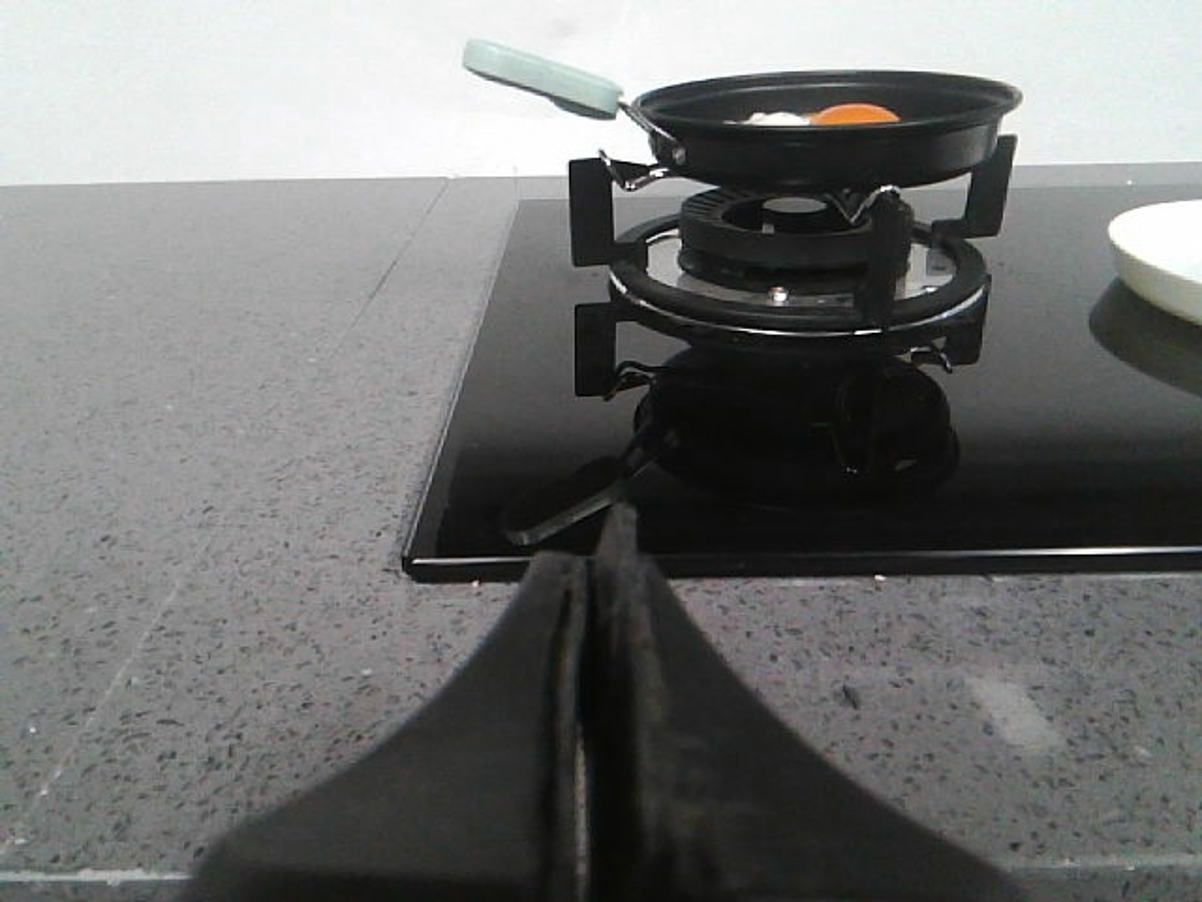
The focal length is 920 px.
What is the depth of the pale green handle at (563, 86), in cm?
35.3
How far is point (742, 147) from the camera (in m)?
0.358
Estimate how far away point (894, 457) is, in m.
0.291
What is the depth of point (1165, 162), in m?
0.708
